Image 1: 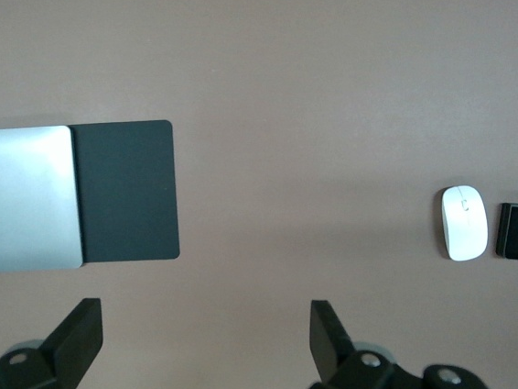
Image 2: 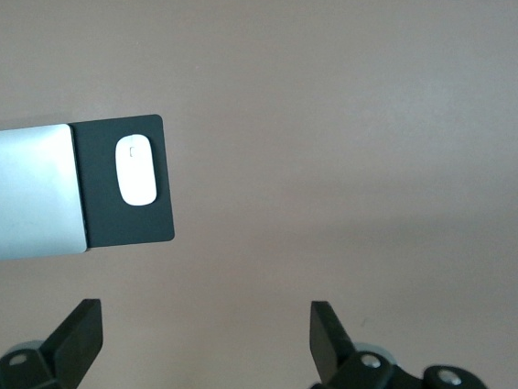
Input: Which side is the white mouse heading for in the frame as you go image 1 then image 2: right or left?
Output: Left.
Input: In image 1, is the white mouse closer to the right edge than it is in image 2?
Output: Yes.
